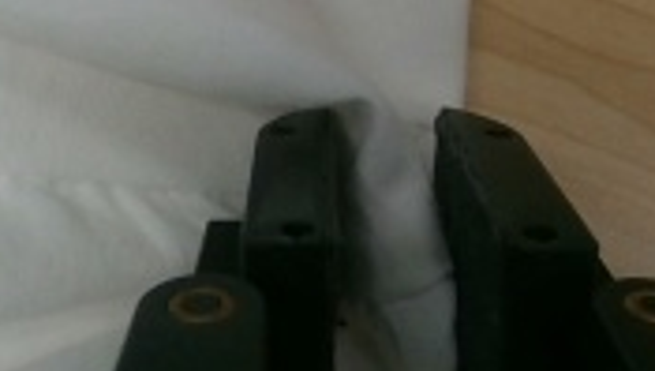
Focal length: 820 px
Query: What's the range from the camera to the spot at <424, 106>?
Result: approximately 0.107 m
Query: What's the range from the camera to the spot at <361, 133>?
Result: approximately 0.103 m
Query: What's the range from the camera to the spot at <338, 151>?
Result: approximately 0.099 m
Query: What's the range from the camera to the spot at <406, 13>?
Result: approximately 0.116 m
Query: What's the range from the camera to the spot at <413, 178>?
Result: approximately 0.098 m
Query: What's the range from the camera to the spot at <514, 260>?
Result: approximately 0.076 m
